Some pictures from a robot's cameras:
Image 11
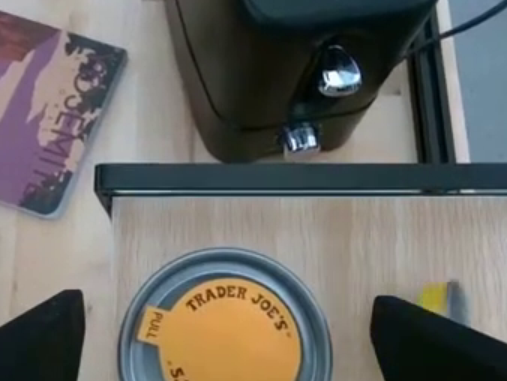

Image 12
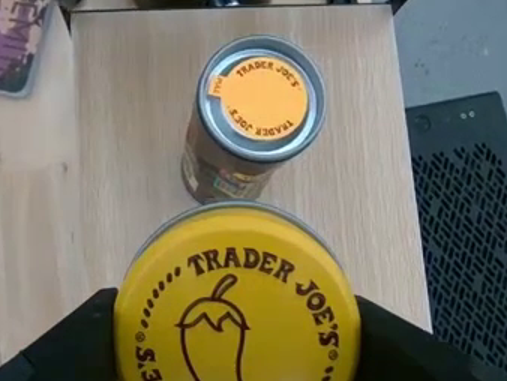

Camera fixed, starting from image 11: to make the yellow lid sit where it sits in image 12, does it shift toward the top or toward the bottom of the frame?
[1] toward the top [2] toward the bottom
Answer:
[1]
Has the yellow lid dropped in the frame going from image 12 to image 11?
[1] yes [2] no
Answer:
[1]
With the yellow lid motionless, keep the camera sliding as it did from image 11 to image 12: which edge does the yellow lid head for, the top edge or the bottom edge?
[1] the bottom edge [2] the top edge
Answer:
[2]
